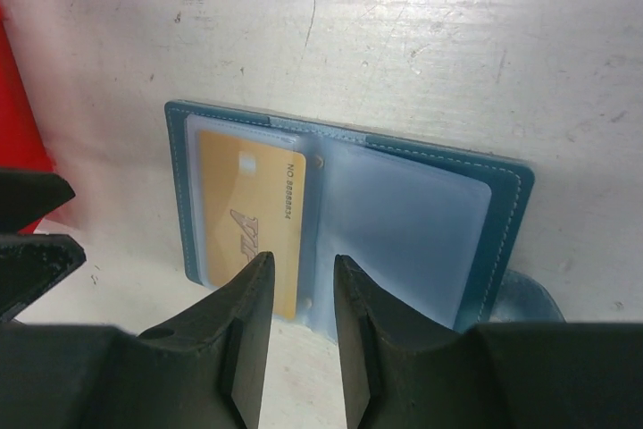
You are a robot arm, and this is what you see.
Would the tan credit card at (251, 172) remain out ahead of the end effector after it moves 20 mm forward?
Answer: Yes
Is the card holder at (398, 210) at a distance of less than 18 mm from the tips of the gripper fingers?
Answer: No
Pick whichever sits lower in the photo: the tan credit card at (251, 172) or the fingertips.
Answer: The fingertips
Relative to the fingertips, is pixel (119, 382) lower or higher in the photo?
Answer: Lower
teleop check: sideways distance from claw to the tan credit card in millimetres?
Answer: 23 mm to the left
